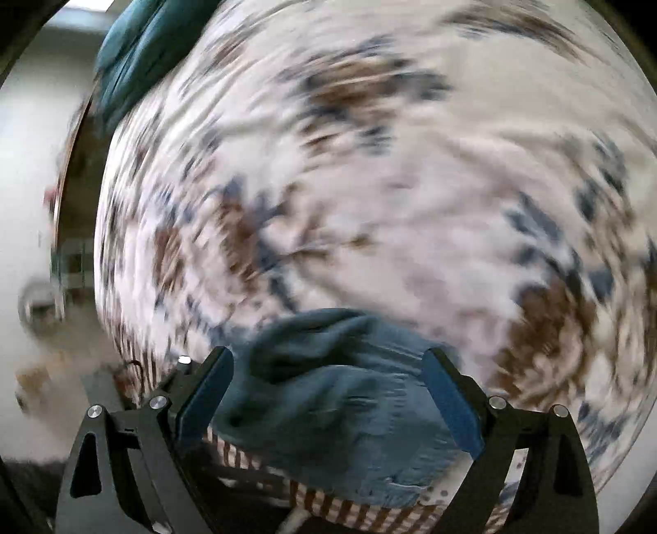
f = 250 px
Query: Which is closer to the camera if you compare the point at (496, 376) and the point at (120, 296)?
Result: point at (496, 376)
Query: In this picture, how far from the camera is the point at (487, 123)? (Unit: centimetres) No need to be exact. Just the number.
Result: 12
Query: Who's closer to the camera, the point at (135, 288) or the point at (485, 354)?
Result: point at (485, 354)
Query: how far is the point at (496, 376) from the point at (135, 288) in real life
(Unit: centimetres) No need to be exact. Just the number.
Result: 70
